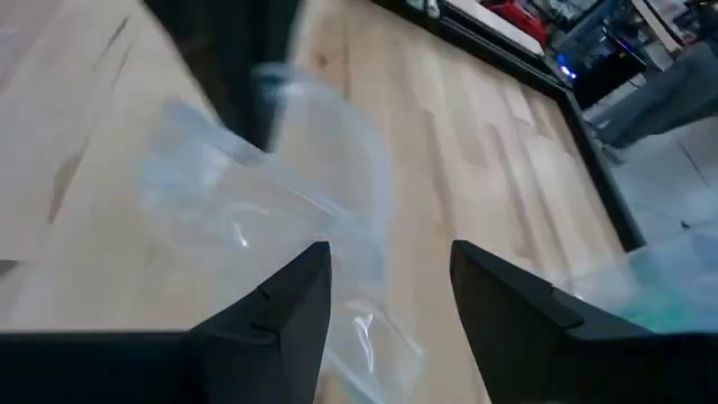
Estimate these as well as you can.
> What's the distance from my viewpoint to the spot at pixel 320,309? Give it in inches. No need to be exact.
about 3 inches
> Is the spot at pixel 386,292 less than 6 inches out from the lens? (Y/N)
N
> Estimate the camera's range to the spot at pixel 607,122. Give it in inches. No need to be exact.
about 110 inches
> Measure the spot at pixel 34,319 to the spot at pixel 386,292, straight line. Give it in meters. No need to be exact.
about 0.19 meters
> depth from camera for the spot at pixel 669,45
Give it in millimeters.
about 2535 millimeters
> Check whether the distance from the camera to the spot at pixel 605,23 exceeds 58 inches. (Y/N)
Y
